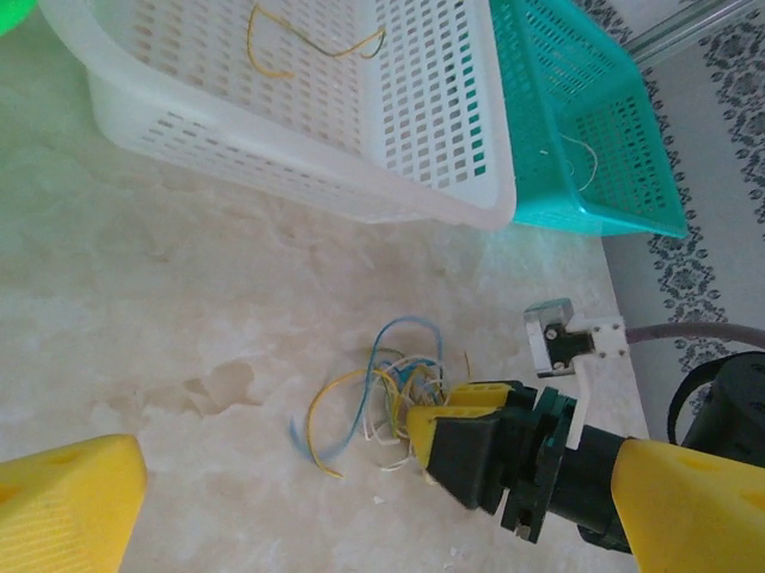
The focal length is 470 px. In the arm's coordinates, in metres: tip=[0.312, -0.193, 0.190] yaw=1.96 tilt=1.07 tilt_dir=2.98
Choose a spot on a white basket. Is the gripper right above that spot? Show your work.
White basket: pixel (395, 136)
Where the gripper would land: (113, 469)
Offset right in the image ≈ 0.143 m
Offset up in the image ≈ 0.246 m
Image right, in the arm's axes = (cos(yaw), sin(yaw)) = (cos(1.96), sin(1.96)) = (-0.379, 0.925)
Image up, in the arm's axes = (-sin(yaw), cos(yaw)) = (-0.925, -0.379)
Move = offset right · image right + offset up · image up = 0.143 · (-0.379, 0.925) + 0.246 · (-0.925, -0.379) = (-0.282, 0.039) m
New position = tip + move = (0.312, -0.193) + (-0.282, 0.039) = (0.030, -0.154) m
Length of the move = √((-0.282)² + 0.039²) = 0.285 m
Lined up (within 0.02 m)? 0.285 ≥ 0.02, so no
